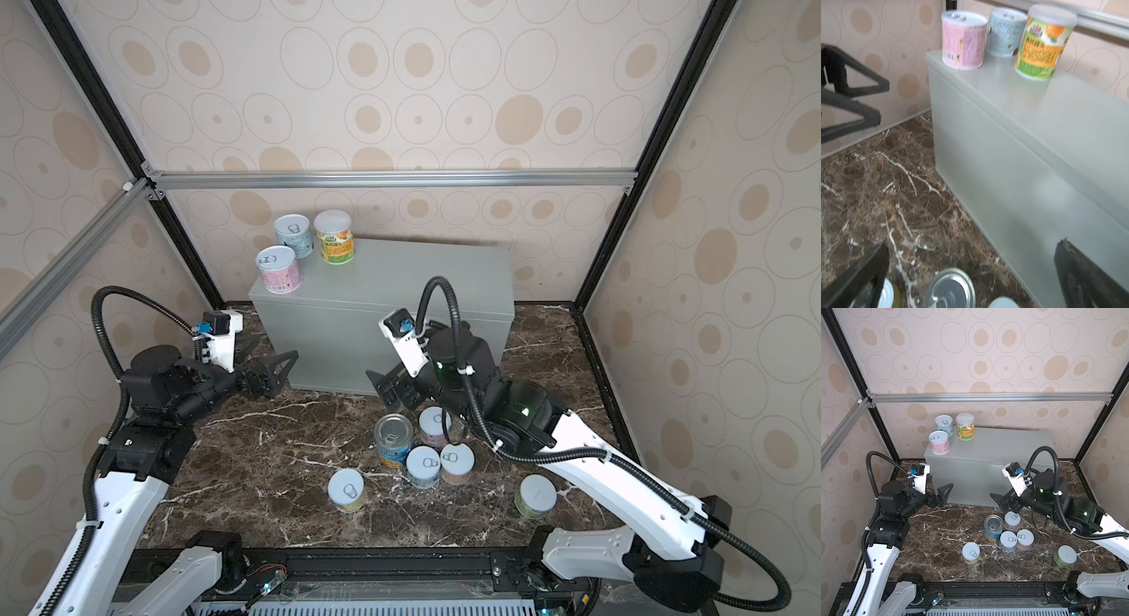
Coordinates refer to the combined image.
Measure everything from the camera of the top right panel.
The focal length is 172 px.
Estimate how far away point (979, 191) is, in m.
0.386
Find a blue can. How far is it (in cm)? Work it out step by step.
Location: (950, 288)
Endpoints: (928, 287), (973, 287)
Size in the image = 973 - 928 = 45 px
Real size ~ 7.9 cm
Depth = focal length * real size / size in the image = 172 * 7.9 / 45 = 30.2 cm
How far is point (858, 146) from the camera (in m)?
0.615
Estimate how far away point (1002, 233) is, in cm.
37.6
